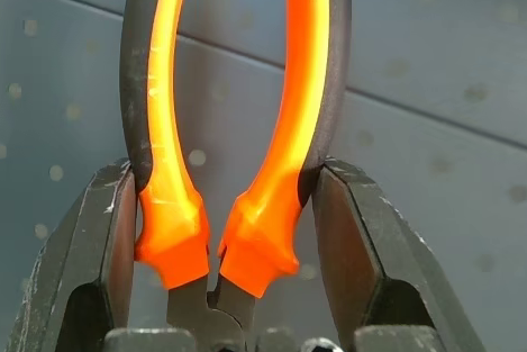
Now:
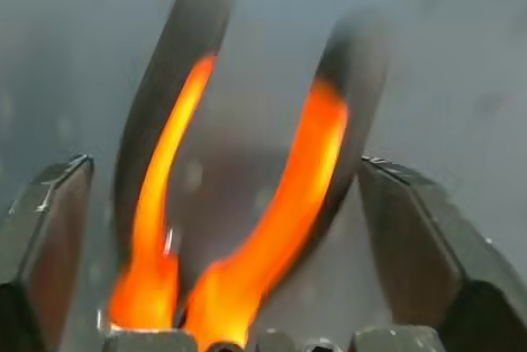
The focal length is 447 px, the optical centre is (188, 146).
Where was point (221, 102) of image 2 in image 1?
hidden
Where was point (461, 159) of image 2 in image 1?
hidden
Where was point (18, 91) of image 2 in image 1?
[0, 192]
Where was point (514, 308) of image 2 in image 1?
on the gripper
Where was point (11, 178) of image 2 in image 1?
out of view
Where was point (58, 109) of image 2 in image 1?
[38, 210]
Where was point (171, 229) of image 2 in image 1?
hidden
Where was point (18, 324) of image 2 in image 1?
on the gripper
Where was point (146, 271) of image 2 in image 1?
out of view
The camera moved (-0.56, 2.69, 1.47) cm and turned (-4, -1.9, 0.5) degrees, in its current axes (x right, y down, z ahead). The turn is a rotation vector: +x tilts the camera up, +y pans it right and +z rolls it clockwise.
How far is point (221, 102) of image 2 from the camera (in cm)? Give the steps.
In image 1: hidden, so can't triangulate
Estimated depth ≈ 14.7 cm
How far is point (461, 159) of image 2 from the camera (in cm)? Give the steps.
In image 1: hidden, so can't triangulate
Estimated depth ≈ 13.2 cm
